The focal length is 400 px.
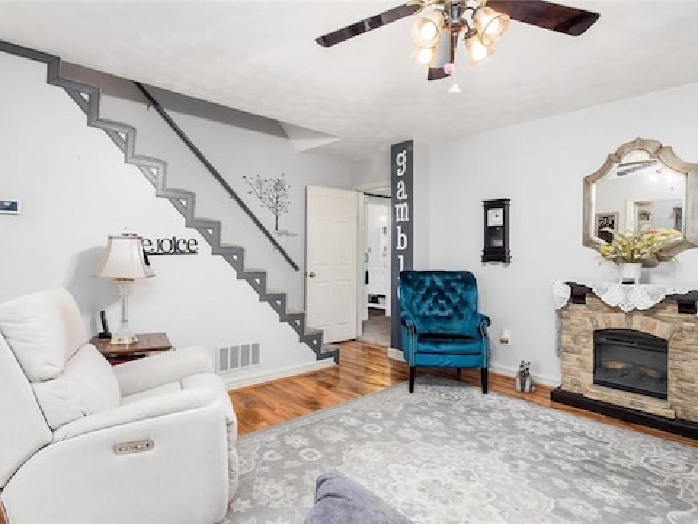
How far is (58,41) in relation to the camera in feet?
8.13

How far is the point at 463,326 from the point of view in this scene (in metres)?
3.99

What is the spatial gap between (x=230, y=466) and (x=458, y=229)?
348 centimetres

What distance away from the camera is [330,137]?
184 inches

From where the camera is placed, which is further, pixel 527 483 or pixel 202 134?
pixel 202 134

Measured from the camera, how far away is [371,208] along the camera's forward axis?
332 inches

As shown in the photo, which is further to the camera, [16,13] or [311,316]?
[311,316]

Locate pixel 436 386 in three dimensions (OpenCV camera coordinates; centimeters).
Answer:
(81, 116, 379)

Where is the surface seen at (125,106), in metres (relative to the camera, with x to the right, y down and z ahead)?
(-2.16, -1.50, 3.84)

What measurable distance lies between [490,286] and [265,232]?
2572 millimetres

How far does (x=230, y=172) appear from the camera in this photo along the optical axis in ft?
15.1

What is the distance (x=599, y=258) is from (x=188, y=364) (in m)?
3.43

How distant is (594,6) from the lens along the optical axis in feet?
7.01

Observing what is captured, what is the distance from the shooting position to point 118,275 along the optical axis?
8.62 ft

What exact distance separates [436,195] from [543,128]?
1.27 metres

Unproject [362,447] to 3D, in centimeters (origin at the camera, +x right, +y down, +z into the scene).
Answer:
(9, 119, 260)

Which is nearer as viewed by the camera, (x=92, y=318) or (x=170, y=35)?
(x=170, y=35)

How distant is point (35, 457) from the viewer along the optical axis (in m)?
1.49

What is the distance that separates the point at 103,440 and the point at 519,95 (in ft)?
11.7

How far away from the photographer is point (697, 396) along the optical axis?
9.47ft

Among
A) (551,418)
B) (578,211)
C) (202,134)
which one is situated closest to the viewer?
(551,418)

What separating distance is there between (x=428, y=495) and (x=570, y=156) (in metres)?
3.16

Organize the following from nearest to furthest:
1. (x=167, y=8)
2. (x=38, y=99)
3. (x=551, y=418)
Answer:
(x=167, y=8) < (x=38, y=99) < (x=551, y=418)
